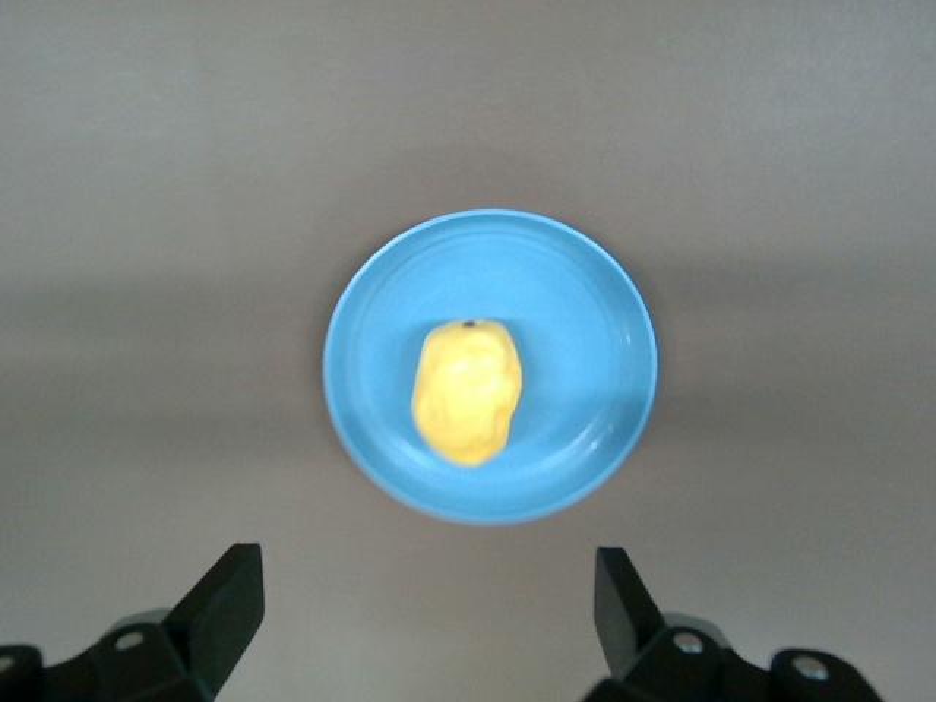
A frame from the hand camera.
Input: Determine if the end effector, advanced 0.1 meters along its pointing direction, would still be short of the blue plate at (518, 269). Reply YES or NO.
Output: YES
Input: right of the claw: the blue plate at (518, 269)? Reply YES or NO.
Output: YES
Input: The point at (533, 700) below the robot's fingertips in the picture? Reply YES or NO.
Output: YES
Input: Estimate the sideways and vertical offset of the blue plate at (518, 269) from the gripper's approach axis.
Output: right: 0.040 meters and up: 0.089 meters
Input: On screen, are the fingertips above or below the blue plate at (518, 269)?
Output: below
